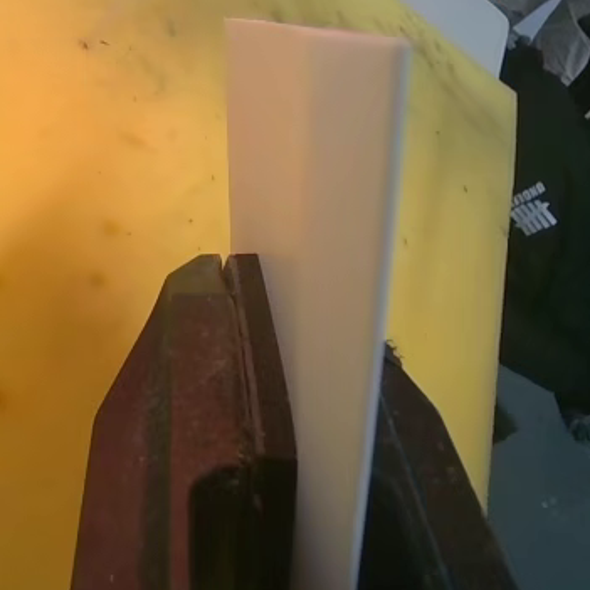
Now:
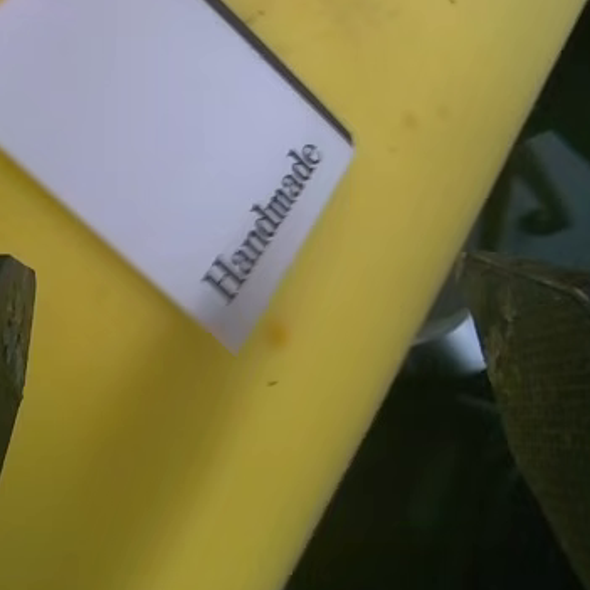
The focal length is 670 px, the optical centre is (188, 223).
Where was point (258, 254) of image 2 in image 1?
out of view
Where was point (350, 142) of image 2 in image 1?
hidden
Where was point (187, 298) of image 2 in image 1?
out of view
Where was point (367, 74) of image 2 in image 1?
hidden
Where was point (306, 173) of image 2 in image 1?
hidden
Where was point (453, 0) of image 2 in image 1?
hidden
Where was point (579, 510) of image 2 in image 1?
on the gripper
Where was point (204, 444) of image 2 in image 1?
out of view
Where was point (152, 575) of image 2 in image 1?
out of view
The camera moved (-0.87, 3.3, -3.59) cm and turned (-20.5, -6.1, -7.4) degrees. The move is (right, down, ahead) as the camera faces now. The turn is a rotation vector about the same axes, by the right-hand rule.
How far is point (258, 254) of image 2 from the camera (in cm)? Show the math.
Match in image 1: out of view, so can't triangulate
Estimated depth ≈ 15.3 cm
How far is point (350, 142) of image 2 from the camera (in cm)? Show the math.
Match in image 1: hidden, so can't triangulate
Estimated depth ≈ 17.9 cm
